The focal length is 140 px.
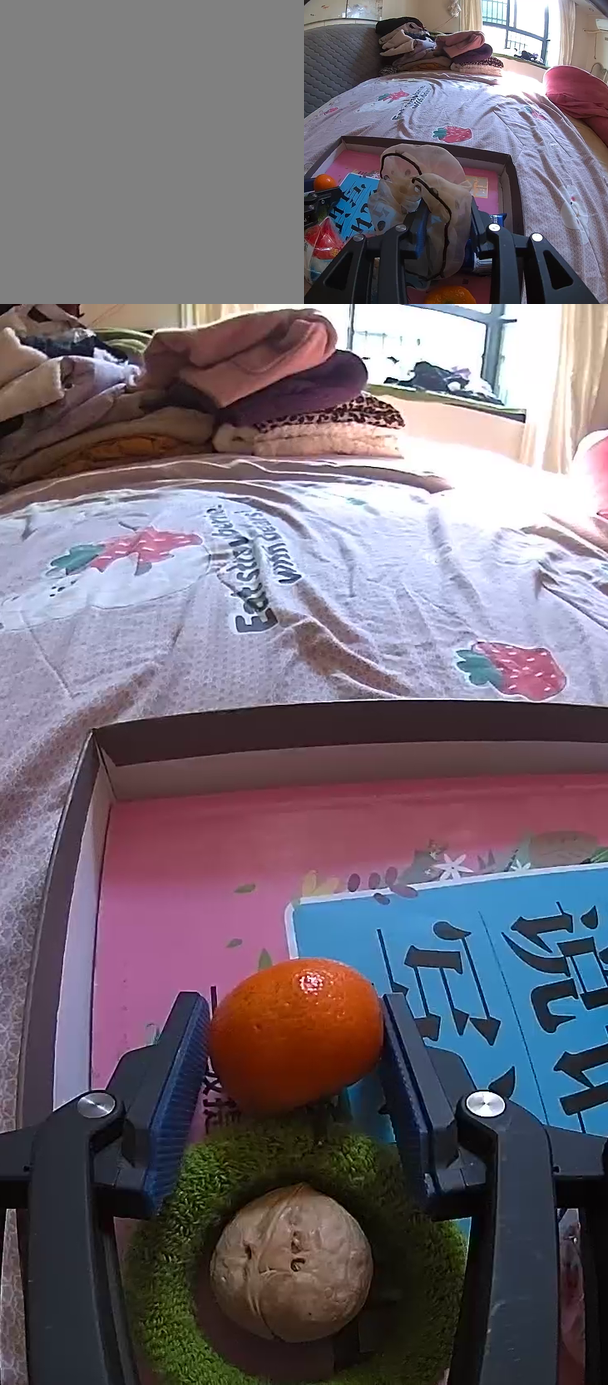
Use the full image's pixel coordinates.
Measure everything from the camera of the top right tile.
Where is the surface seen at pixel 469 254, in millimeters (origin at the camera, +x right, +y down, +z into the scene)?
(11, 78, 90)

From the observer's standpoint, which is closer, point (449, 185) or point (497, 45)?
point (449, 185)

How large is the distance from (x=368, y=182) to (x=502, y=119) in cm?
30.6

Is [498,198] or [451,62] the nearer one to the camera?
[498,198]

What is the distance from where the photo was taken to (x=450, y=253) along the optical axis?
8.0 cm

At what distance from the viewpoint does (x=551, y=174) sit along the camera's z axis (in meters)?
0.196

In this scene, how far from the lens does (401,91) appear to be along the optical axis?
462 millimetres

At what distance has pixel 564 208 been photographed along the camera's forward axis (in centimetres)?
14.5

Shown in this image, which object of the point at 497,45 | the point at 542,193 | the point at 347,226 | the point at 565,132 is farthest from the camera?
the point at 497,45

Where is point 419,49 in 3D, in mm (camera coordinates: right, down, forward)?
(-269, -806, 879)

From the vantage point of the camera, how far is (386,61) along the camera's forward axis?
37.33 inches

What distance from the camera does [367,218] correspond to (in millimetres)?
128

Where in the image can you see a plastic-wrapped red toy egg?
(321, 241)

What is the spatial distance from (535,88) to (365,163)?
2.632ft

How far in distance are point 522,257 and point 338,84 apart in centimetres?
105.9

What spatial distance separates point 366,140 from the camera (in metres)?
0.212

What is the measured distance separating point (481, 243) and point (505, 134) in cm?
24.6

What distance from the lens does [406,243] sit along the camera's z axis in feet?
0.208
